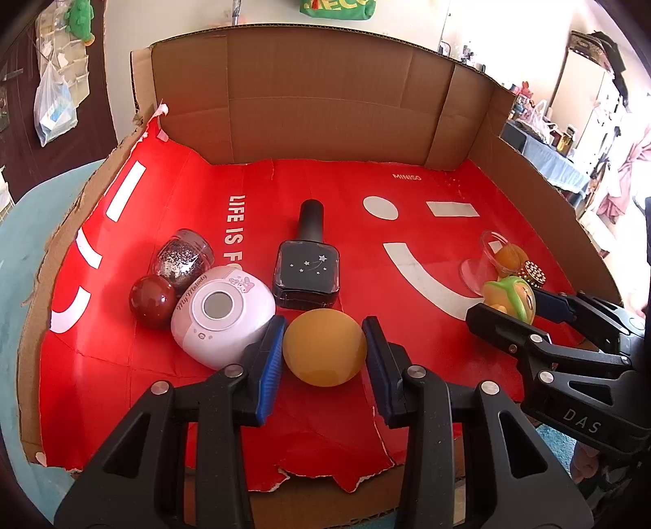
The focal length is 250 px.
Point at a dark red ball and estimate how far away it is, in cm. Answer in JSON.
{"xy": [151, 301], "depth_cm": 9.9}
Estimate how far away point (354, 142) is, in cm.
23.6
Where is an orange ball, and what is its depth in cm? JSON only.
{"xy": [324, 347], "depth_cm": 10.3}
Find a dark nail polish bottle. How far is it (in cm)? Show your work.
Position in the image: (307, 269)
Edge pixels: (277, 253), (339, 257)
Apparent size = sqrt((339 - 277)**2 + (257 - 253)**2) = 62 px
Physical size ~ 3.3 cm
Distance = focal length * physical size / apparent size = 250 * 3.3 / 62 = 13.3 cm
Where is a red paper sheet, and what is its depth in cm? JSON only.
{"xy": [407, 334], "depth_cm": 13.4}
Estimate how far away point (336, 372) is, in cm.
9.9
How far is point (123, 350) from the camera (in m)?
0.090
